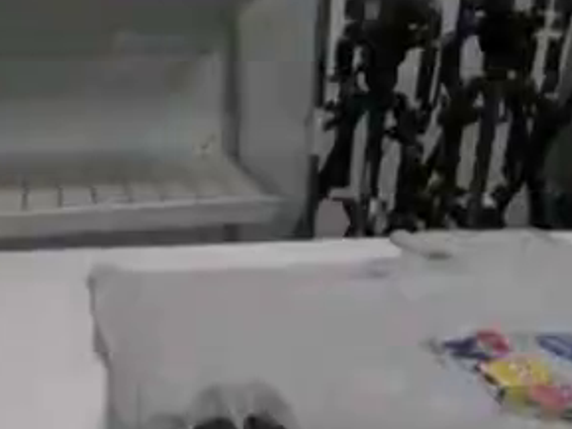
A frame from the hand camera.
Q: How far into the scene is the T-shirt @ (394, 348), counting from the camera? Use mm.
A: 531
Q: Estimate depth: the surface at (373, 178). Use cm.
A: 128.4
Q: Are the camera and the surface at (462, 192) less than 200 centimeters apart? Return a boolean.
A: True
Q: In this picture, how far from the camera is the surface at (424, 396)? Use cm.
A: 46.3
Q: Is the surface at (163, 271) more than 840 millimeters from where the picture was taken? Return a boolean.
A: False
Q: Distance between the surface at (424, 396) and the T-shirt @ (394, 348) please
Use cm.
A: 7.1
